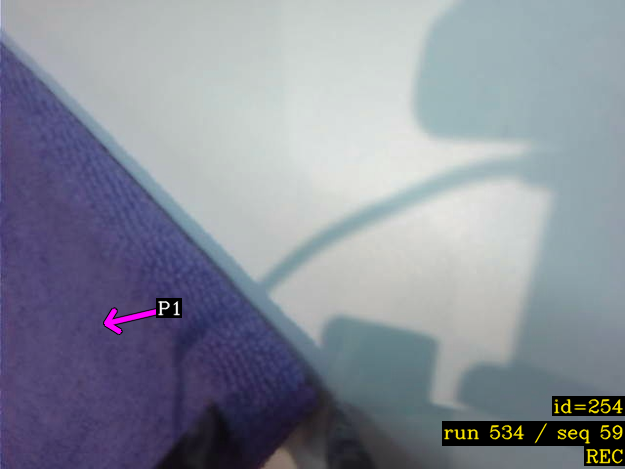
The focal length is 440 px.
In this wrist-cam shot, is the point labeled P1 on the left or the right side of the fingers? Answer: left
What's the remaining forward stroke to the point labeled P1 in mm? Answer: 31
